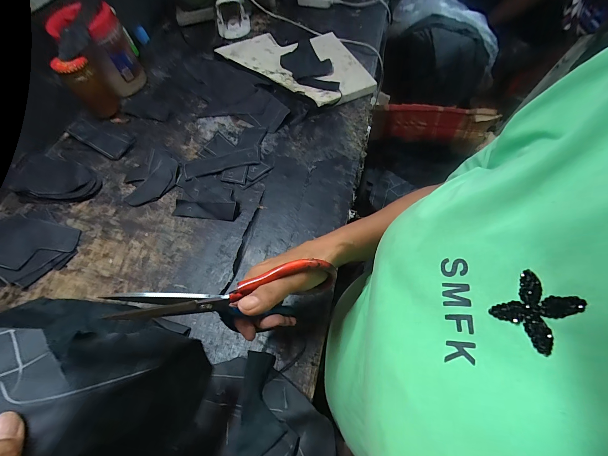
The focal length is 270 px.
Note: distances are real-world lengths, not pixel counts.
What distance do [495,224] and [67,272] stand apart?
548mm

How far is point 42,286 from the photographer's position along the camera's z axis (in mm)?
400

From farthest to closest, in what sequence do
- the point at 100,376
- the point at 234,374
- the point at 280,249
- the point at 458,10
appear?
the point at 458,10, the point at 280,249, the point at 234,374, the point at 100,376

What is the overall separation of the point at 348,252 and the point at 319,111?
366 mm

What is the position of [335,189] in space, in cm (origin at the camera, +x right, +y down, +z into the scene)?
(5.5, -6.6, 45.7)

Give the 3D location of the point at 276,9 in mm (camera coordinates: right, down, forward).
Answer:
(-81, -635, 772)

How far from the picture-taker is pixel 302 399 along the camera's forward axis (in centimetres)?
30.1

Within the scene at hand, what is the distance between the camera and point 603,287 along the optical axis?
0.406 ft

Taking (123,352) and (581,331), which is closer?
(581,331)

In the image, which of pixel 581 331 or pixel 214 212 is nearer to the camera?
pixel 581 331

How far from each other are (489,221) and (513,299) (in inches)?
2.04

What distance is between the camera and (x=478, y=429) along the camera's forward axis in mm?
128

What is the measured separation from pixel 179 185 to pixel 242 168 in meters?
0.116

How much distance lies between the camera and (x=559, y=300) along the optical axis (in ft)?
0.450

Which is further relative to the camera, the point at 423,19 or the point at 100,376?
the point at 423,19

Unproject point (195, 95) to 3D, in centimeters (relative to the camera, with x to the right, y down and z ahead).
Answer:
(-24.2, -29.6, 59.3)

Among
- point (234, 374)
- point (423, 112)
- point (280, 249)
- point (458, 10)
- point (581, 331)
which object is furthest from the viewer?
point (458, 10)

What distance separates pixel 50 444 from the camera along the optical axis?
0.524 feet

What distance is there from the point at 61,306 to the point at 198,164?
0.971 ft

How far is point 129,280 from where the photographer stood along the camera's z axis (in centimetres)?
39.7

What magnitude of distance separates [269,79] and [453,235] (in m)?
0.544

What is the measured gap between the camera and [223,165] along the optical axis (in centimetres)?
48.6

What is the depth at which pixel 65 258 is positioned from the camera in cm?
41.8
